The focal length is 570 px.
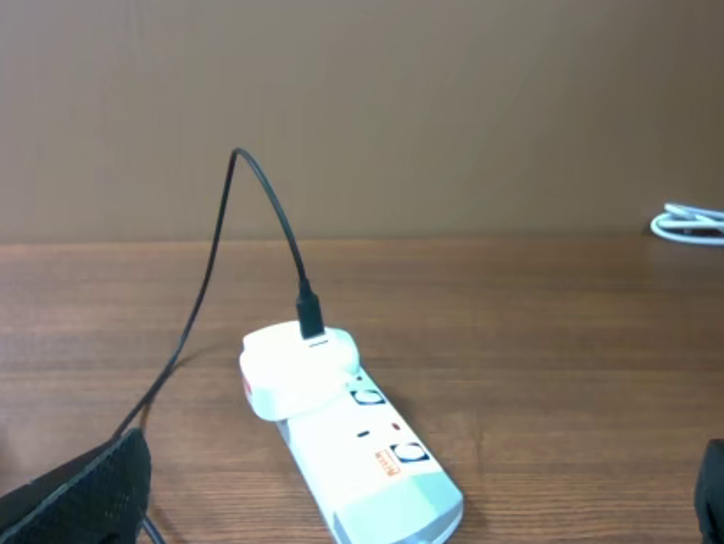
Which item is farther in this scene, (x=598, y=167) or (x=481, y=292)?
(x=598, y=167)

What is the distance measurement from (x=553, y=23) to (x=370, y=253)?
0.966 feet

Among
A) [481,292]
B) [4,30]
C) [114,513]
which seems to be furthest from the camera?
[4,30]

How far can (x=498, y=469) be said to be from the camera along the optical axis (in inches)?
13.14

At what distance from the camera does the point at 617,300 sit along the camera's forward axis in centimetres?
49.4

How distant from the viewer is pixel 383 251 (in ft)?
2.00

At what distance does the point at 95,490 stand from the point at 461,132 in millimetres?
553

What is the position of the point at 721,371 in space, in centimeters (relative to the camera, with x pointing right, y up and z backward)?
(26.9, -7.5, -40.0)

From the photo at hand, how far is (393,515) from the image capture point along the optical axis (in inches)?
11.09

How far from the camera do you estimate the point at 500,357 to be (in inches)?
16.97

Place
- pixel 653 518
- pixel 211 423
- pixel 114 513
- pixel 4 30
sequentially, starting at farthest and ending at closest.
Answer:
pixel 4 30
pixel 211 423
pixel 653 518
pixel 114 513

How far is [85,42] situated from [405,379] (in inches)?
17.61

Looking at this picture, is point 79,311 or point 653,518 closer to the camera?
point 653,518

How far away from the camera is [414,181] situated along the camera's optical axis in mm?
617

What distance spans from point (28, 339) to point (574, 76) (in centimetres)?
54.9

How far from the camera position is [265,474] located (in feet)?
1.13

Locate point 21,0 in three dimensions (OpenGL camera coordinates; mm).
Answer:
(-313, 252, -553)

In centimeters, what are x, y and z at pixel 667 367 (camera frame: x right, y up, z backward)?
(23.0, -7.2, -40.8)

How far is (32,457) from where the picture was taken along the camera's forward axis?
0.37 meters

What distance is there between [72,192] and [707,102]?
26.93 inches

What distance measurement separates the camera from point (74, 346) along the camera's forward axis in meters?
0.48

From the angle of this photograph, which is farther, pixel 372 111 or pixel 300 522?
pixel 372 111

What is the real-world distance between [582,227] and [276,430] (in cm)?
42.9
